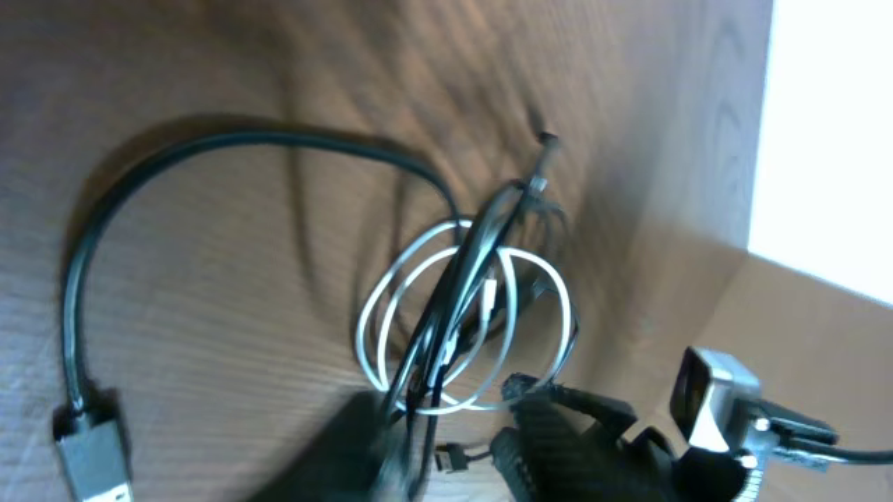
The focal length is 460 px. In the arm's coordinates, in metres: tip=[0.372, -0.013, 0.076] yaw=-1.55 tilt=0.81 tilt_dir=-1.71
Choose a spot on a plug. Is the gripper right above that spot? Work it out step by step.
Plug: at (91, 445)
Where the gripper would land: (252, 250)
Offset right in the picture: about -0.059 m
Offset up in the picture: about -0.040 m
Picture right, in the arm's axes = (cos(yaw), sin(yaw)) = (cos(-1.55), sin(-1.55)) = (0.021, -1.000)
Picture up, in the arm's axes = (-sin(yaw), cos(yaw)) = (1.000, 0.021)
Move = offset right * picture right + offset up * picture up = -0.059 * (0.021, -1.000) + (-0.040) * (1.000, 0.021) = (-0.041, 0.058) m
Goal = tip + move = (0.372, -0.013) + (-0.041, 0.058) = (0.331, 0.045) m
Length of the move = sqrt((-0.041)^2 + 0.058^2) = 0.071 m
Lined up (within 0.02 m)? 0.071 >= 0.02, so no
